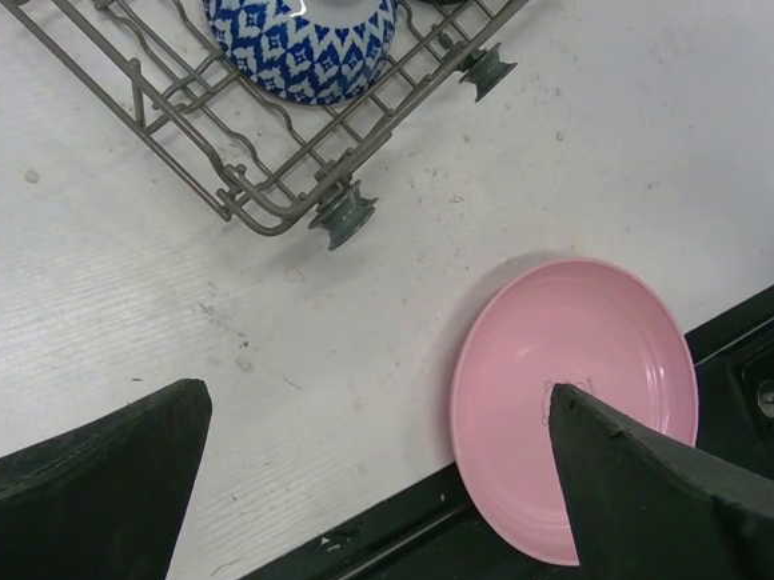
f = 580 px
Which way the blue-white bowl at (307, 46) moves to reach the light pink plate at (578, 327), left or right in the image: right.
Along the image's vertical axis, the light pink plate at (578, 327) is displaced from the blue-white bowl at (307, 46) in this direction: down.
